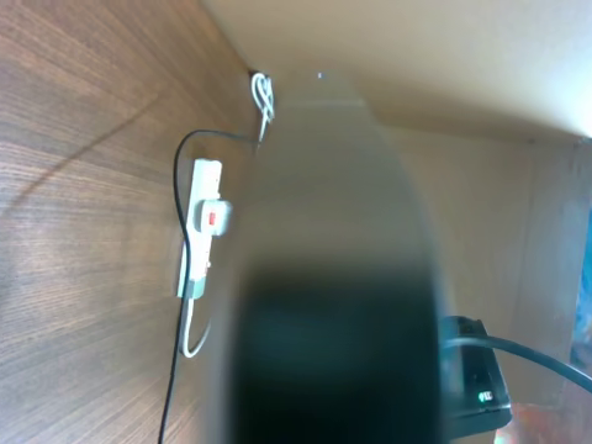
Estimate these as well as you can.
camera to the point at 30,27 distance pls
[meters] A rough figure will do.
0.28 m.
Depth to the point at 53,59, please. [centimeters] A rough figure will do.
30 cm.
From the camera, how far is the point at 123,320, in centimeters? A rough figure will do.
45 cm.
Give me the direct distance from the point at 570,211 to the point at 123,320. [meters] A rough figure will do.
0.95 m.
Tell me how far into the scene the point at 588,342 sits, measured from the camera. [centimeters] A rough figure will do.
232 cm.
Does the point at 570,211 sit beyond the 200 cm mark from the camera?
No.
